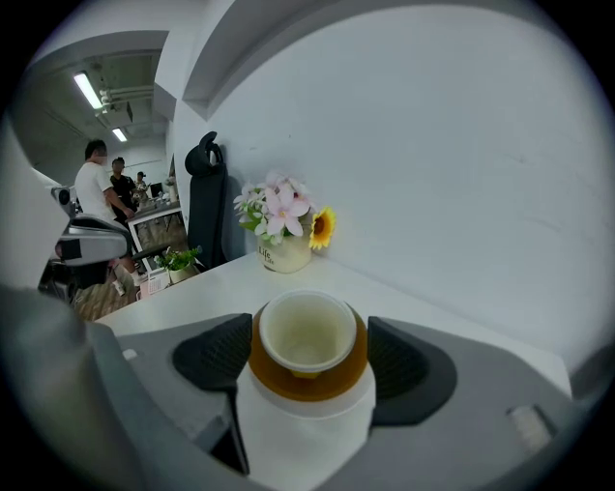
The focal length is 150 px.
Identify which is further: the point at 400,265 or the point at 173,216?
the point at 173,216

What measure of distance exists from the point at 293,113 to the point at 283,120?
0.035 m

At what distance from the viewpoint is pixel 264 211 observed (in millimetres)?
208

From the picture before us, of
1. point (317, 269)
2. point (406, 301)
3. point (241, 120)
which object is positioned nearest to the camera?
point (406, 301)

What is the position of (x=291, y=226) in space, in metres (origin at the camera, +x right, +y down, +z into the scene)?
(-0.022, -0.026, 0.203)

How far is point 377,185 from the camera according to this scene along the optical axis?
22.1cm

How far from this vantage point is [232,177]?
0.547 m

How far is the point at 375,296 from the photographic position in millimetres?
235

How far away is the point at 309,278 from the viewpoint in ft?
0.919

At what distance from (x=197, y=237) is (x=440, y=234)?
86.6 cm

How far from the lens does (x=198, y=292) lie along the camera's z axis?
23.2 centimetres

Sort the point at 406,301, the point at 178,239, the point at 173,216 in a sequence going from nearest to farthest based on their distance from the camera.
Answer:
the point at 406,301 → the point at 178,239 → the point at 173,216

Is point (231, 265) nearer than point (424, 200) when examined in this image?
No

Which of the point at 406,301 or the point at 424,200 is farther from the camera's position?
the point at 406,301

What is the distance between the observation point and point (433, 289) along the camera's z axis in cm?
20.3

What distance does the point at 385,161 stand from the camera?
199 millimetres

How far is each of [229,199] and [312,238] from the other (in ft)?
1.819

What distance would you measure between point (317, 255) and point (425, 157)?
291mm

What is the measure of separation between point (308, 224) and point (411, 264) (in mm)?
195

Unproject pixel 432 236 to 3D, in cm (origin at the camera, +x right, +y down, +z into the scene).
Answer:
(19.5, -1.4, 18.6)

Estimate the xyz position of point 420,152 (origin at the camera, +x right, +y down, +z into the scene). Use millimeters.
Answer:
(165, -137, 160)

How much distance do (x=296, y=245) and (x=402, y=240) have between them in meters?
0.189

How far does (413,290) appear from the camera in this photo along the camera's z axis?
228mm
